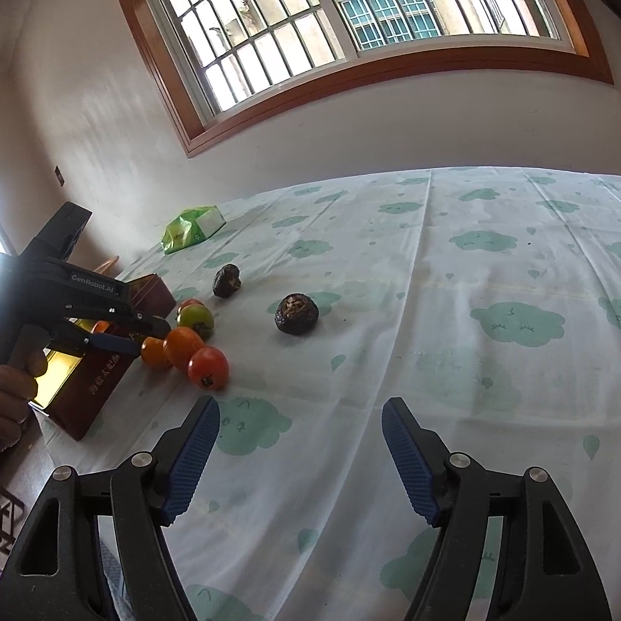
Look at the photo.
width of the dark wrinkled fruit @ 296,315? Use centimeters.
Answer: 3.4 centimeters
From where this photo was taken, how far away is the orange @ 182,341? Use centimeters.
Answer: 22.7 centimeters
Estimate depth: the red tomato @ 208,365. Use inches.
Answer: 8.1 inches
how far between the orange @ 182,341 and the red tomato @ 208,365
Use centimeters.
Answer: 3.9 centimeters
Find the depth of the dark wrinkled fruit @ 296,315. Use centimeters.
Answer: 23.0 centimeters
